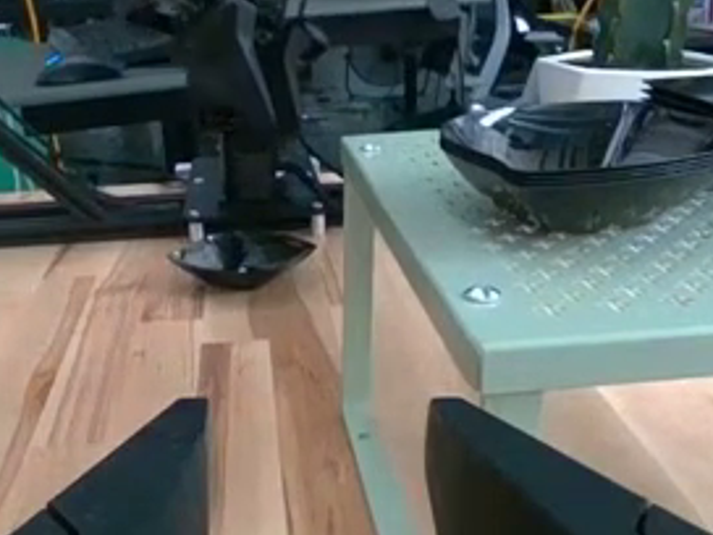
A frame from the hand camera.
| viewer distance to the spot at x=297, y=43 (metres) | 0.602 |
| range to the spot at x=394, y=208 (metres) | 0.293 |
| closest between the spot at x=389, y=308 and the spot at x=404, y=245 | spot at x=404, y=245 |
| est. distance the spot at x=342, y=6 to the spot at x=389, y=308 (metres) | 0.951 |
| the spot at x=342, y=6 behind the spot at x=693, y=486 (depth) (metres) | 1.017 |
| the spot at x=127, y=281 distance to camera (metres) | 0.637 |
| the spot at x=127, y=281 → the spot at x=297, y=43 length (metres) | 0.216 |
